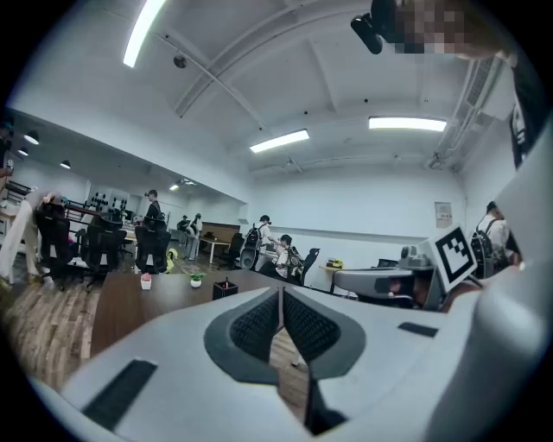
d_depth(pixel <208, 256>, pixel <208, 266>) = 112 centimeters
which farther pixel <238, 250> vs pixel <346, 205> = pixel <238, 250>
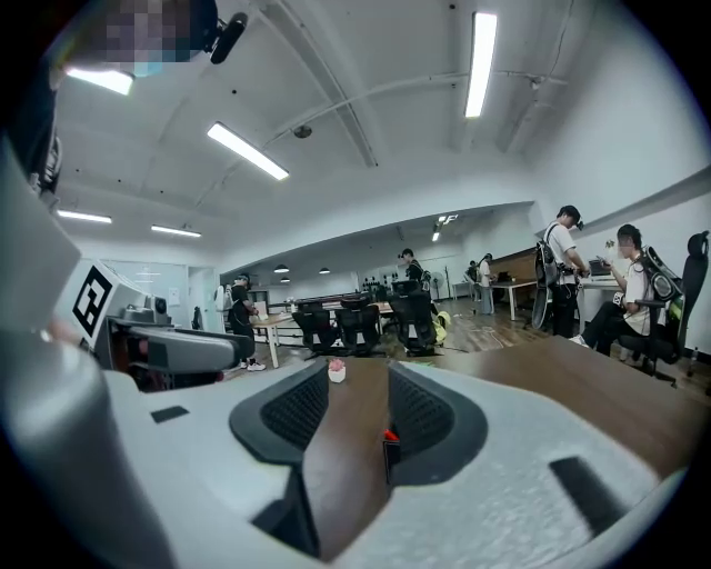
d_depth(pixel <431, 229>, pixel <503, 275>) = 146 centimeters
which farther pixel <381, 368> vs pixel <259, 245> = pixel <259, 245>
